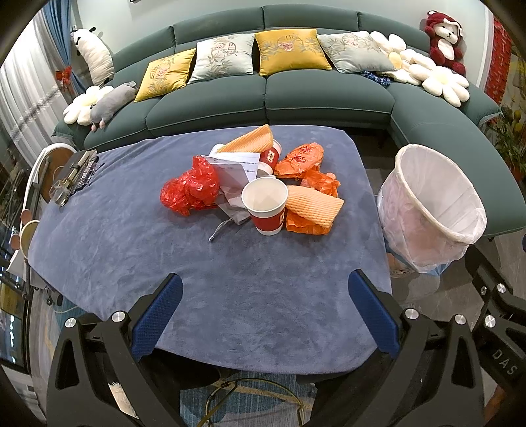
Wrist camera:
check: width of the red paper cup at x=263, y=196 < 37 millimeters?
a) Yes
b) No

b

whats closer to the camera the red plastic bag at x=196, y=189 or the white-lined trash bin
a) the red plastic bag
b) the white-lined trash bin

b

how big is the red paper cup at x=263, y=196 lengthwise
a) 91 millimeters
b) 194 millimeters

a

